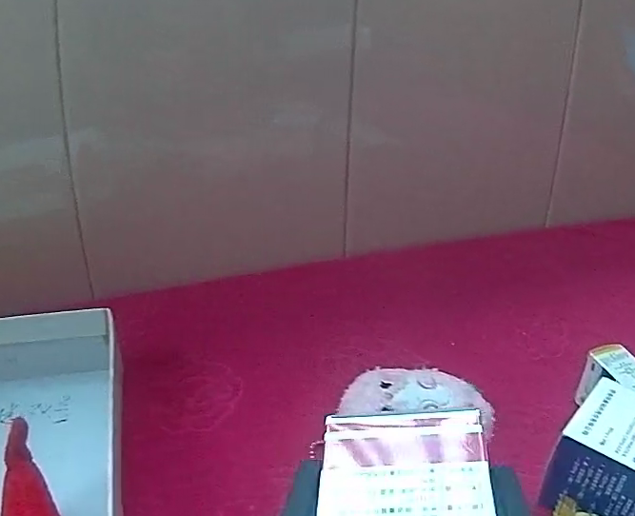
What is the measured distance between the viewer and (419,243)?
47.7 cm

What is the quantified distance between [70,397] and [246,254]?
0.171 meters

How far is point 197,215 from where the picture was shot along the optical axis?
1.342ft

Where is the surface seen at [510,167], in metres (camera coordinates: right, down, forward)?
(0.160, -0.079, 0.471)

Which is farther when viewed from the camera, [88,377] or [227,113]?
[227,113]

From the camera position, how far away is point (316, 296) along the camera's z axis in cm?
40.9

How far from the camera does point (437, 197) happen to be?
1.516 ft

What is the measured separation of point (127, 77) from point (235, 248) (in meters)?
0.148

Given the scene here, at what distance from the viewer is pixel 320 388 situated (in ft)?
1.068

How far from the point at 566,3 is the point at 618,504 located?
38.3cm

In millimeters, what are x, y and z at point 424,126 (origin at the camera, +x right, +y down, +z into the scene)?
(78, -100, 431)

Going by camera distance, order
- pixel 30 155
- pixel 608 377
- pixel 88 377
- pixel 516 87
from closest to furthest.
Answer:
pixel 608 377 → pixel 88 377 → pixel 30 155 → pixel 516 87

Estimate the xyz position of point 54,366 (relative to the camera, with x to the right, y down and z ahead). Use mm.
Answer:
(-160, 60, 325)

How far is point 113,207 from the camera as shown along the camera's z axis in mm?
387

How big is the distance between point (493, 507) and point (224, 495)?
196mm

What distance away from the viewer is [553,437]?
0.285 m

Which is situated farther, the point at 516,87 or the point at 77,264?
the point at 516,87

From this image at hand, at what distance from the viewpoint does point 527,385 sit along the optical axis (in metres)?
0.323

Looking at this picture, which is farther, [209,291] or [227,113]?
[209,291]

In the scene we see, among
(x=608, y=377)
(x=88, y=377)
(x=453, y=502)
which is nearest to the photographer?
(x=453, y=502)

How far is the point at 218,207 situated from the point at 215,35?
0.120 metres

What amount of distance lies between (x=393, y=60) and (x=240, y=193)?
143mm

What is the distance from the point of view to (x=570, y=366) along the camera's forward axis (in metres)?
0.337
